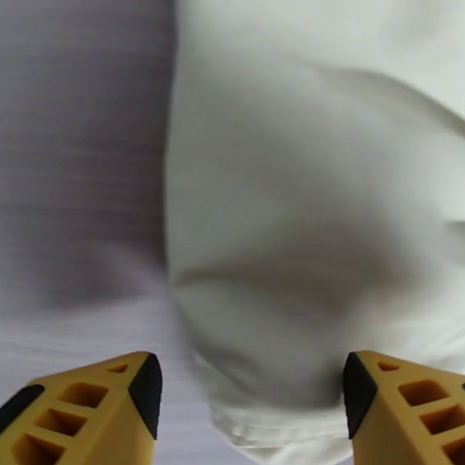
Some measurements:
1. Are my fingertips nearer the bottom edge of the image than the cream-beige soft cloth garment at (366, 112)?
yes
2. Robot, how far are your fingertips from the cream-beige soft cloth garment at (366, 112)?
3.5 inches
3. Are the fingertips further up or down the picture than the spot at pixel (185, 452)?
up
